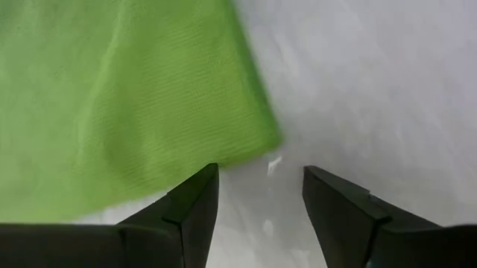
In which direction and by how much should the end effector translate sideways to align with the cloth seen at (133,99)? Report lengths in cm. No need to be exact. Leave out the unit. Positive means right.
-7
The cloth seen at (133,99): does the gripper go up or down in its camera picture to point straight at it?
up
